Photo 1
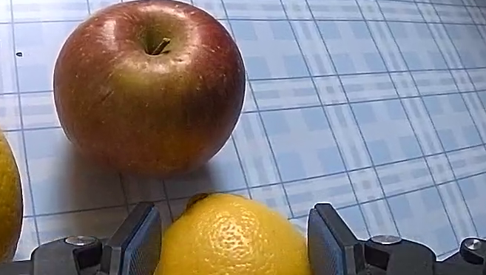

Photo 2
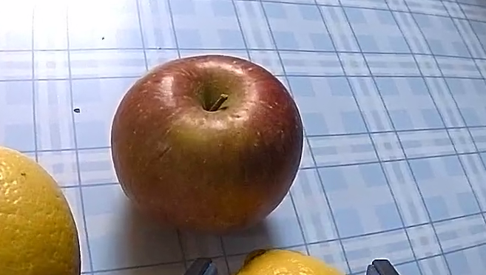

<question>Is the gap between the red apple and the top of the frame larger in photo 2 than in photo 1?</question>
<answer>yes</answer>
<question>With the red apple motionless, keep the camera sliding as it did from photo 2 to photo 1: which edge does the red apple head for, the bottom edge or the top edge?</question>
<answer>the top edge</answer>
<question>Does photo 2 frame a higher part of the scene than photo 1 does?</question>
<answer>yes</answer>
